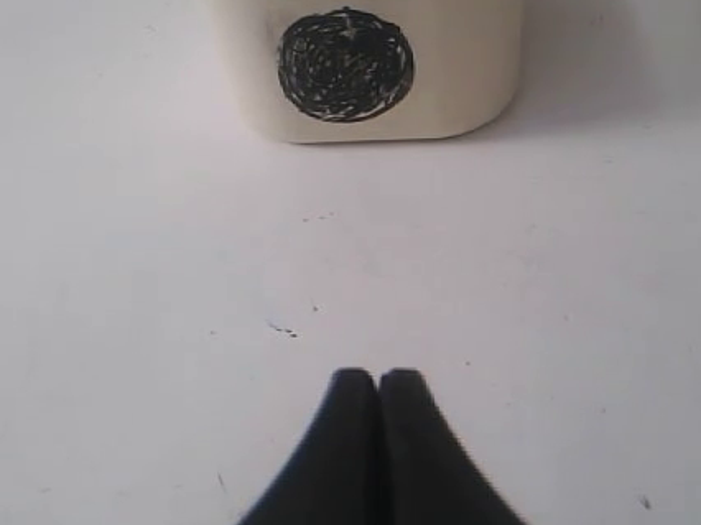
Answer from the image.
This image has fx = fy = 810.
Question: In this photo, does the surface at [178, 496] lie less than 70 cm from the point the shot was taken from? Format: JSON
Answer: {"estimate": true}

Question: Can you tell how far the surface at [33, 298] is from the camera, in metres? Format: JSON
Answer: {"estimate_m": 0.370}

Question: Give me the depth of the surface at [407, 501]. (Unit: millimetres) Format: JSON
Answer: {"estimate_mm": 84}

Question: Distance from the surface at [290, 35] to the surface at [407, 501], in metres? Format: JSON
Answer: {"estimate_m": 0.323}

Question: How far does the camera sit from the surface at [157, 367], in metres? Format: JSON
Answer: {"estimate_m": 0.329}

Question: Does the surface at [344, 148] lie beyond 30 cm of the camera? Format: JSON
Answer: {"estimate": true}

